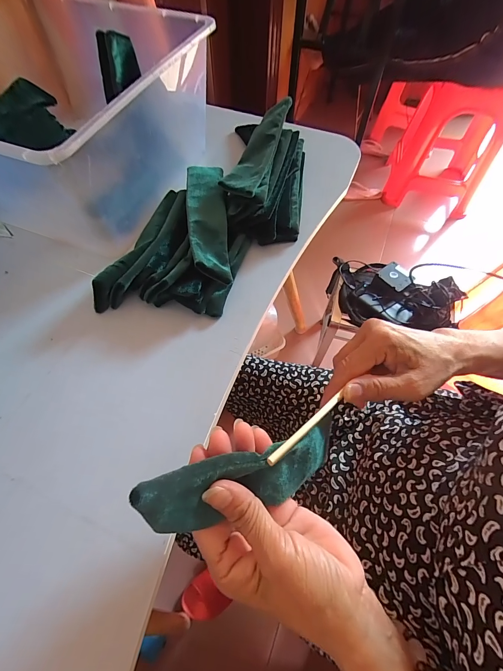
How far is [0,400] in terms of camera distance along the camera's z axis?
0.276 meters

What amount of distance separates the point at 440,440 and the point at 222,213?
1.118 feet

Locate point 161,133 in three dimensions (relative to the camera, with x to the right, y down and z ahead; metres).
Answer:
(-0.127, -0.285, 0.426)

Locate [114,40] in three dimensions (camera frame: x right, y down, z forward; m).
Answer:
(-0.172, -0.372, 0.379)

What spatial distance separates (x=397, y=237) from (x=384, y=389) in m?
1.391

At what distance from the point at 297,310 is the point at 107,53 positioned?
2.271 ft

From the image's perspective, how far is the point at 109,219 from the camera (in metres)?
0.325

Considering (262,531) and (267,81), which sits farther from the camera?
(267,81)

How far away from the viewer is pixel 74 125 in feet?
1.684

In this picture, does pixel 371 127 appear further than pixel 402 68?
Yes

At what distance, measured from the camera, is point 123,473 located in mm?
253

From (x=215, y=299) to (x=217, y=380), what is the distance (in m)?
0.090

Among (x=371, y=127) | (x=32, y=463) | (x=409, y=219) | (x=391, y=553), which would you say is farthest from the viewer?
(x=371, y=127)

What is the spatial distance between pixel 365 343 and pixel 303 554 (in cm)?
16.8

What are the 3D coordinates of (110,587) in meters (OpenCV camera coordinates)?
(-0.096, 0.172, 0.205)

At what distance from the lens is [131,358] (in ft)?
0.993

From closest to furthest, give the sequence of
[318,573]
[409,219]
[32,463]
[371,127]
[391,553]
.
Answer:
1. [318,573]
2. [32,463]
3. [391,553]
4. [409,219]
5. [371,127]

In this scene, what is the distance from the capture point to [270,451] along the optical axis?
20.9 cm

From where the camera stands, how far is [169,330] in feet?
1.044

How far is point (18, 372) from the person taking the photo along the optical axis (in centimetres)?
29.0

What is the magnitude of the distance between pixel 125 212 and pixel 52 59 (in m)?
0.338

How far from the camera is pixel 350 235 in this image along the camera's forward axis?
144.3cm
